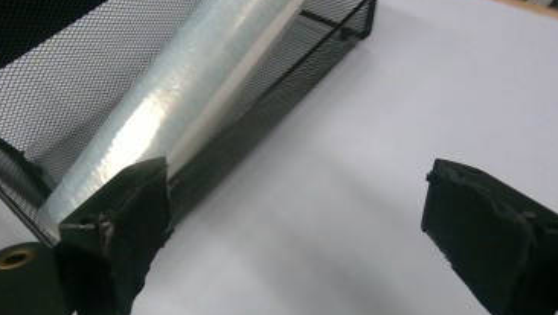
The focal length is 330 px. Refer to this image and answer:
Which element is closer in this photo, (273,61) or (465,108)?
(465,108)

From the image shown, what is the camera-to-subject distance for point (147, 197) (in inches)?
3.12

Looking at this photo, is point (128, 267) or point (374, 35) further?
point (374, 35)

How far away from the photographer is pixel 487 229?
2.92 inches

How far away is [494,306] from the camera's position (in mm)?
73

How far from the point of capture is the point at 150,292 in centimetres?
22.3

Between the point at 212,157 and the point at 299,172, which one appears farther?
the point at 299,172

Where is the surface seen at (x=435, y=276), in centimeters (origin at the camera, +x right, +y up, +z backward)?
(10.0, -7.6, -21.5)

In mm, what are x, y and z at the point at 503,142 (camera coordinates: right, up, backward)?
(172, 12, -262)

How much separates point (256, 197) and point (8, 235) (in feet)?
0.670

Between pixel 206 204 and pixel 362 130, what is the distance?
0.460 ft

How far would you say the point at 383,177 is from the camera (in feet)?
0.837

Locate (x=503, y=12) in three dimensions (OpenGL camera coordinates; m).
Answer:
(0.220, 0.142, -0.336)

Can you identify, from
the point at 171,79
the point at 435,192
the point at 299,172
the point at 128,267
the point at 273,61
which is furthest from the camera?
the point at 273,61

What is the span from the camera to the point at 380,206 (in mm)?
243

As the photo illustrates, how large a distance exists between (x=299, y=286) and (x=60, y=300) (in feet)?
0.610

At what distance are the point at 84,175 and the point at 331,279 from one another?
16.4 centimetres

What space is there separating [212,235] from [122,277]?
0.177 meters

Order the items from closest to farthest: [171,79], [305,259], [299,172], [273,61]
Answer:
[171,79] → [305,259] → [299,172] → [273,61]

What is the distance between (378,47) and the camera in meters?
0.327

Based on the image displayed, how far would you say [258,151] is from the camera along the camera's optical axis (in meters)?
0.276

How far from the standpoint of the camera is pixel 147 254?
3.16 inches
